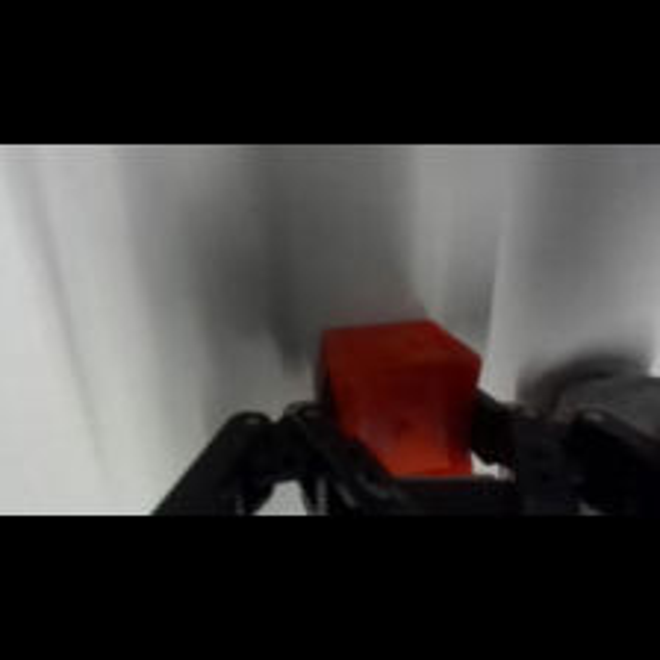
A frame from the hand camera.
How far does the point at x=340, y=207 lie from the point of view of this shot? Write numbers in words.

Fifteen centimetres.

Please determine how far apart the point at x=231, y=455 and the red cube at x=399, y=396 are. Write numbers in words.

Six centimetres.

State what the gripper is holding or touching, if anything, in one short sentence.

The gripper appears to be holding a red cube.

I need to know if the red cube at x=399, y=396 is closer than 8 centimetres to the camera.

No.

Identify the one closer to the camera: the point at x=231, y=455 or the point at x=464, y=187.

The point at x=231, y=455.

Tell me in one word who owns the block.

Unknown

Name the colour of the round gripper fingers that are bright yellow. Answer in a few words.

The gripper is black, not yellow.

